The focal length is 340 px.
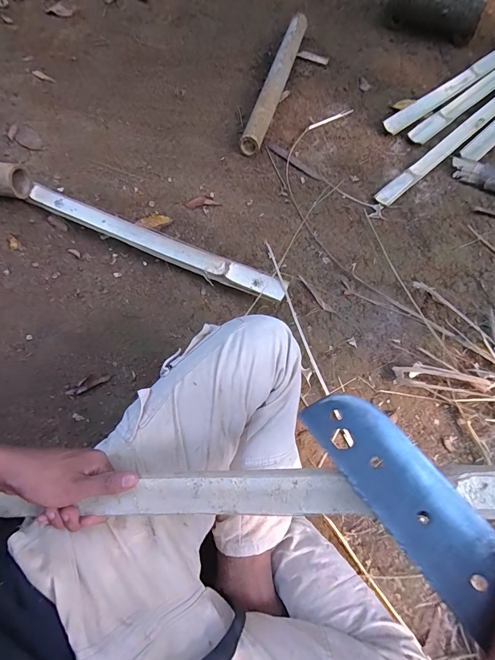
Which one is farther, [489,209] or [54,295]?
[489,209]

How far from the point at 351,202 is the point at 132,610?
2.982 ft

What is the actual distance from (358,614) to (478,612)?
0.849ft

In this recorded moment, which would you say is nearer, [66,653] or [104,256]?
[66,653]

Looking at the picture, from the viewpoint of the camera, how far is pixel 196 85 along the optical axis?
3.463 ft

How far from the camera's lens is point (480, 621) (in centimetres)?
24.0

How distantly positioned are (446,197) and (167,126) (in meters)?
0.80

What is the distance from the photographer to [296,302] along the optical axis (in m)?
0.78

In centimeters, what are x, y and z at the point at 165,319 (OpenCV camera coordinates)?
(-18.0, -2.3, 75.5)

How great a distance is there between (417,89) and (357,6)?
20.15 inches

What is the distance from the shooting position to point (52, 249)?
0.85m

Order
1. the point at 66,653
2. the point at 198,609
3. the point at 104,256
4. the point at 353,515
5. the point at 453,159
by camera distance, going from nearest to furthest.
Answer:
the point at 66,653 < the point at 198,609 < the point at 353,515 < the point at 104,256 < the point at 453,159

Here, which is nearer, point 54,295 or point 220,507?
point 220,507

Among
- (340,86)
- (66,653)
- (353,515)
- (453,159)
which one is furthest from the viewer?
(340,86)

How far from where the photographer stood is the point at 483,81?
1.05 metres

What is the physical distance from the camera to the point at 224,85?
3.477 feet

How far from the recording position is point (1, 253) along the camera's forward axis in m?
0.84

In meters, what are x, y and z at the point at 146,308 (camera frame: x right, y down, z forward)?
(-0.224, -0.047, 0.760)

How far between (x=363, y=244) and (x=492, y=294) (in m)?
0.31

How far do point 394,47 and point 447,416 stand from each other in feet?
4.05

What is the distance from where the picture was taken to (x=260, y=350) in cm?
45.9

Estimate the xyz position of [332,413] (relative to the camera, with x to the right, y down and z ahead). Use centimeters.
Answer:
(8.2, 8.1, 32.6)

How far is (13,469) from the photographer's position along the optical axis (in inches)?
12.82
